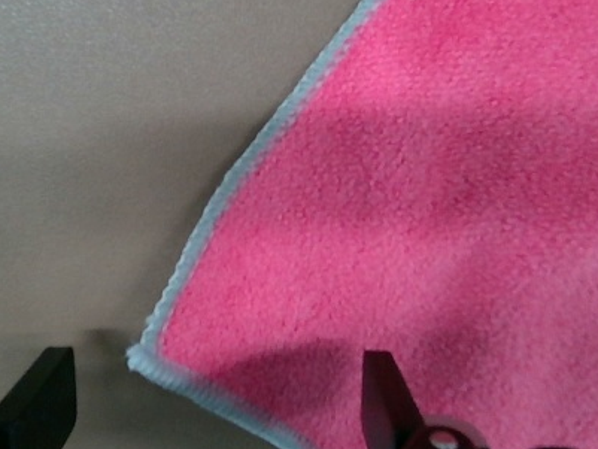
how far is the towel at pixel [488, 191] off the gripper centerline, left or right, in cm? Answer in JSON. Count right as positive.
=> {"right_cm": 7.1}
